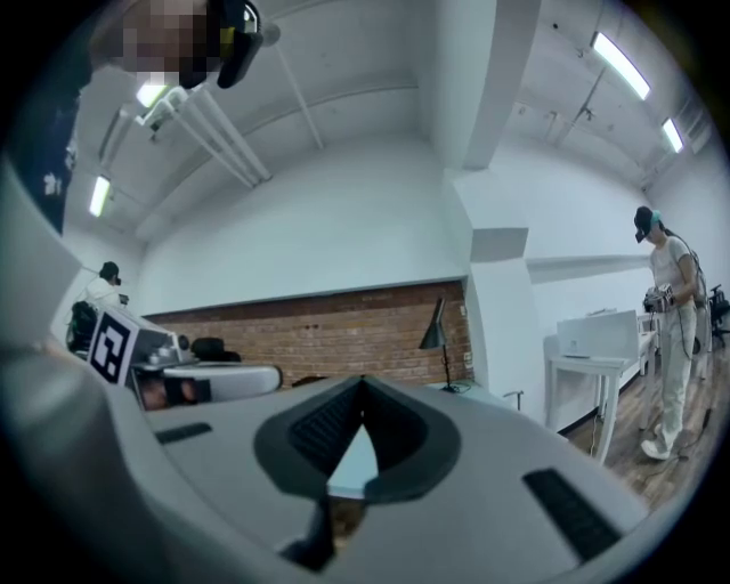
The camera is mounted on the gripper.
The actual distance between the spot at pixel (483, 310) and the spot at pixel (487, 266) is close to 27.6 cm.
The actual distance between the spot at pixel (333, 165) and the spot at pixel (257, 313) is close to 147.4 cm.
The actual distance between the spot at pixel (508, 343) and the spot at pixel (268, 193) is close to 226.0 cm.
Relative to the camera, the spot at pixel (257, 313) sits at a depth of 127.9 cm.
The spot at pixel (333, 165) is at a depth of 136.3 cm.
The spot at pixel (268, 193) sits 141.6 cm from the camera.
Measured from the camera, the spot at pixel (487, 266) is 90.7 cm away.
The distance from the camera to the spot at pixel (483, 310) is 85.8 cm.
